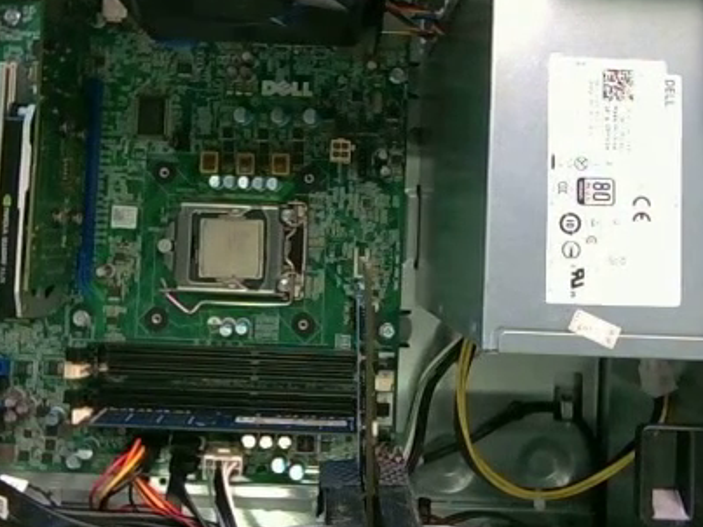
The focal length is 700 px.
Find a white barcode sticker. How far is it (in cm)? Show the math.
Location: (588, 325)
Endpoints: (573, 319), (619, 340)
Size in the image = sqrt((619 - 573)**2 + (340 - 319)**2) = 51 px
True size ~ 1.6 cm
Depth = focal length * true size / size in the image = 700 * 1.6 / 51 = 22.0 cm
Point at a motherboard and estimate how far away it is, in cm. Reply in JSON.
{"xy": [170, 227], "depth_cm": 35.4}
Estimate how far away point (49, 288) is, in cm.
31.6
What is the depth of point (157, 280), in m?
0.35
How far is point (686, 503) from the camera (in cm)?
21.5
